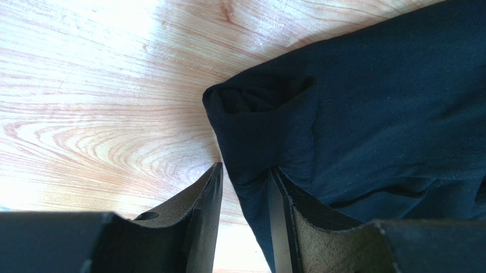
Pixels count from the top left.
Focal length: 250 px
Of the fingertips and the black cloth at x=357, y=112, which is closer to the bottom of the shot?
The fingertips are closer to the bottom edge than the black cloth at x=357, y=112.
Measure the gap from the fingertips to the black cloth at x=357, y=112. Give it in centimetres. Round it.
Close to 7 cm.
